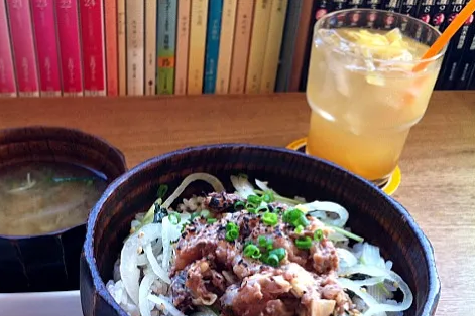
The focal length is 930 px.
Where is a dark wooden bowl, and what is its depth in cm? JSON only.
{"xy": [19, 250], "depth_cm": 49.3}
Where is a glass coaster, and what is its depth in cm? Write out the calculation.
Position in the image: (384, 188)
Edges: (290, 143), (399, 184)
Size in pixels = √((399 − 290)² + (184 − 143)²) = 116 px
Actual size ≈ 7.9 cm
Distance = focal length × actual size ÷ size in pixels = 930 × 7.9 ÷ 116 = 63.3 cm
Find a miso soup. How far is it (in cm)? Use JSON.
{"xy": [30, 198], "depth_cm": 56.4}
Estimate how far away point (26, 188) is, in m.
0.57
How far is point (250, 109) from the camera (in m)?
0.71
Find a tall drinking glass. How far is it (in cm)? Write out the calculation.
Position in the image: (367, 88)
Edges: (351, 170), (383, 11)
Size in pixels = √((383 − 351)² + (170 − 11)²) = 162 px
Actual size ≈ 10.5 cm
Distance = focal length × actual size ÷ size in pixels = 930 × 10.5 ÷ 162 = 60.3 cm
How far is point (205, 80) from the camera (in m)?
0.72
